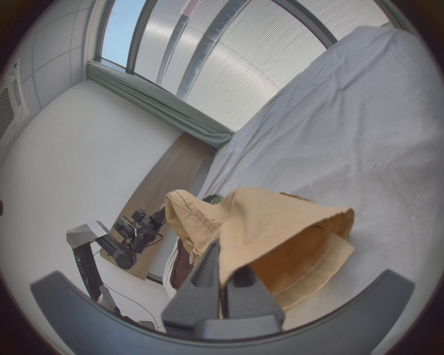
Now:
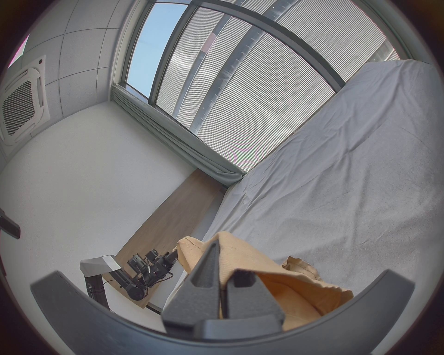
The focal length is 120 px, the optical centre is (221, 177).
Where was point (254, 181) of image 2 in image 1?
[243, 137]
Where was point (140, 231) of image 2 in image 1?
[131, 201]
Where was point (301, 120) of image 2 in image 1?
[291, 75]
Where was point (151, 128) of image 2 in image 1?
[131, 97]
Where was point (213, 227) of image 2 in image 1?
[204, 188]
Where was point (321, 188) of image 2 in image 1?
[314, 126]
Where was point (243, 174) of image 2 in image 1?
[232, 133]
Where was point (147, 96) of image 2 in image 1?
[124, 66]
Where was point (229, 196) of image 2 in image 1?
[219, 157]
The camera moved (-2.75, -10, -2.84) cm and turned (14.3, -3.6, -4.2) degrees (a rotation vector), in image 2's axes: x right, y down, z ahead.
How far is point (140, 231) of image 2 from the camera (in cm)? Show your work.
Match in image 1: (131, 201)
Lens distortion: too large to triangulate
Depth by eye ≈ 82.1 cm
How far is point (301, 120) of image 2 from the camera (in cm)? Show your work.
Match in image 1: (291, 75)
Lens distortion: too large to triangulate
Depth by eye ≈ 92.8 cm
